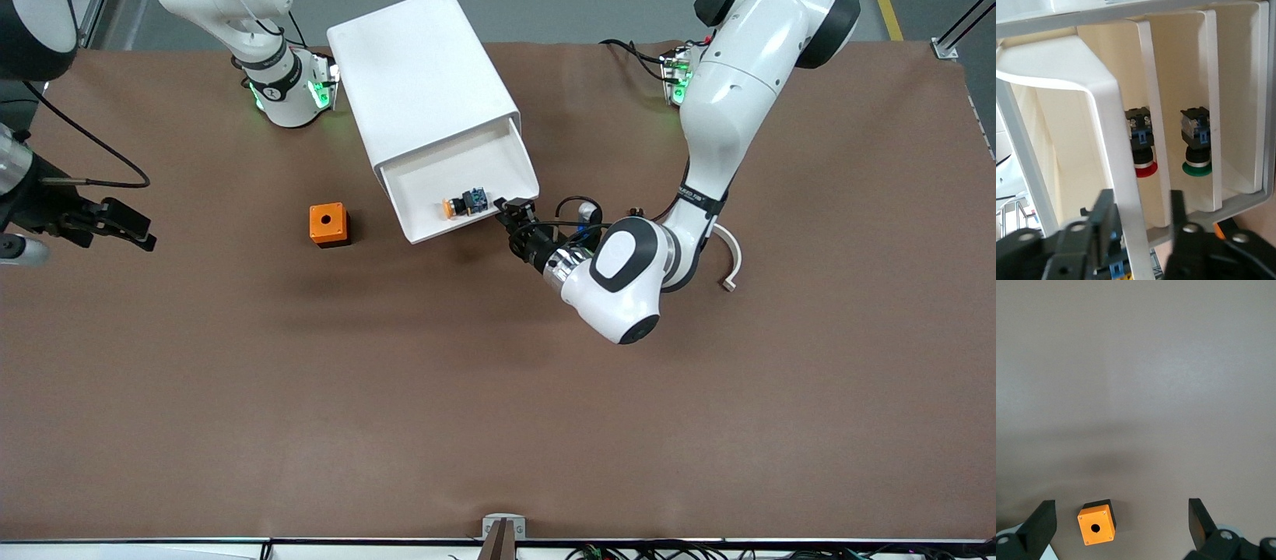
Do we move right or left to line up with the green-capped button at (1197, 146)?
Right
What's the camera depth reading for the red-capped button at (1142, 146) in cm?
Roughly 32.4cm
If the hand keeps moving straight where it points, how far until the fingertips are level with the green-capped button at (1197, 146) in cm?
Roughly 16.6cm
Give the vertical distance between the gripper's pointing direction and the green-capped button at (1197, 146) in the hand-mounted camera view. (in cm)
Up: 0.4cm
